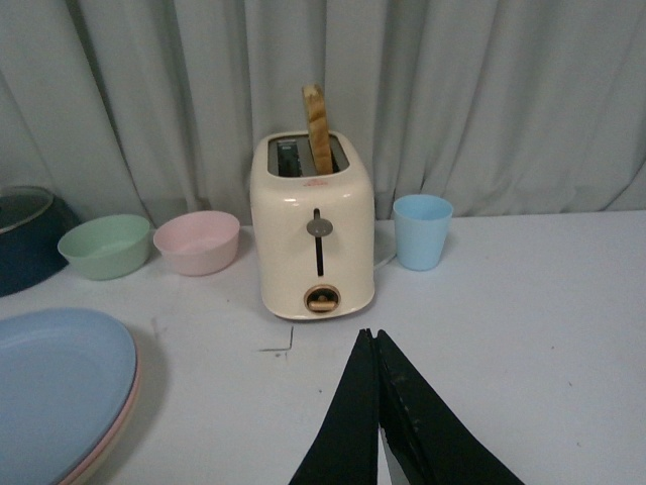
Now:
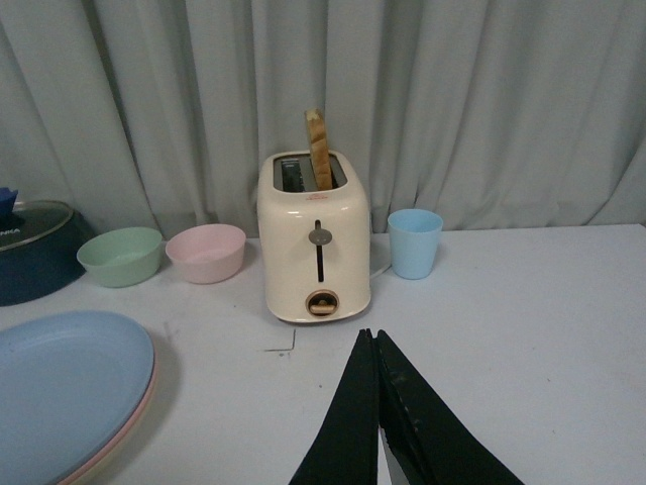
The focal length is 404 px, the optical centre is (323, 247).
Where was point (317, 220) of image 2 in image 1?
[316, 209]
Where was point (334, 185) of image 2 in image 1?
[335, 169]
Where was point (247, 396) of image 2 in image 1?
[240, 402]
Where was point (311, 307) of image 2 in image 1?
[310, 303]
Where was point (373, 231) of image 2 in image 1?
[377, 218]
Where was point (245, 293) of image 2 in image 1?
[239, 286]
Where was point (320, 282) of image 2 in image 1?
[320, 276]
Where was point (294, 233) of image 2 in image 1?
[290, 223]
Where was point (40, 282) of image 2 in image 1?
[19, 275]
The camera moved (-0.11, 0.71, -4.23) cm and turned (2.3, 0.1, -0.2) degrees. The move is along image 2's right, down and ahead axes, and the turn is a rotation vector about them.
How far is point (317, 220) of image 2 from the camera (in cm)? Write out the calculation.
In image 1: (316, 209)
Lens distortion: small
With the camera's turn undone = (316, 209) rotated by (-2.3, -0.1, 0.2) degrees = (315, 225)
Disparity in y = 225 - 220 = 5 px, too small to triangulate
Depth by eye ≈ 42.2 cm
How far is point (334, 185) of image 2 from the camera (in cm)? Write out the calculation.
In image 1: (335, 169)
Lens distortion: small
With the camera's turn undone = (335, 169) rotated by (-2.3, -0.1, 0.2) degrees = (334, 186)
Disparity in y = 186 - 185 = 1 px, too small to triangulate
Depth by eye ≈ 50.6 cm
